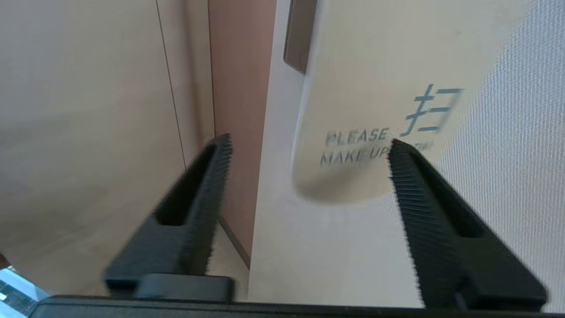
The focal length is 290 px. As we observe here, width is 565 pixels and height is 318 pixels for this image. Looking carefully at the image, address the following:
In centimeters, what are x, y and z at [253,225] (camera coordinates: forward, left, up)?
(80.9, 8.6, -18.6)

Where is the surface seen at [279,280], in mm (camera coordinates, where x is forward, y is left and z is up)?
(518, 8, -220)

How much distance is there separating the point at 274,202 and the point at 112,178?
1.300 ft

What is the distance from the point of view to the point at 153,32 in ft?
1.555

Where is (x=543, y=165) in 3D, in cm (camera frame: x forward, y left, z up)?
(13.6, -12.5, -0.3)

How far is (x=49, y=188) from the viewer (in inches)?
20.43

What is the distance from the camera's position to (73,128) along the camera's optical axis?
48.4 cm

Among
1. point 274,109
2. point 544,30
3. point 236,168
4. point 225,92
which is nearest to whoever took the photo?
point 544,30

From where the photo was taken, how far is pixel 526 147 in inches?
5.43

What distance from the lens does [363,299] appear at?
31.8 centimetres

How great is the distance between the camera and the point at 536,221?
0.148m

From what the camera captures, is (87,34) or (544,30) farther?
(87,34)

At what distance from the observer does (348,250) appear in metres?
0.301

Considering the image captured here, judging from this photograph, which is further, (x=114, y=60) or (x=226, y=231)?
(x=226, y=231)

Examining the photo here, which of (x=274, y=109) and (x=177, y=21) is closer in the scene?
(x=274, y=109)

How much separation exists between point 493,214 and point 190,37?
0.560 meters

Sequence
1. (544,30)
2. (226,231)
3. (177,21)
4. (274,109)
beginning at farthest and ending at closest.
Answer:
(226,231) → (177,21) → (274,109) → (544,30)

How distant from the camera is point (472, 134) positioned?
156 millimetres

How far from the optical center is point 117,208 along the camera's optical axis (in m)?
0.650

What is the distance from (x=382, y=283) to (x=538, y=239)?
0.508 ft

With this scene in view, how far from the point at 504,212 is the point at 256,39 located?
0.406m

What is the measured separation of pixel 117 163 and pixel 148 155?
0.206ft

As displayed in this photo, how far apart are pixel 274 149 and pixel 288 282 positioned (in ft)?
0.860
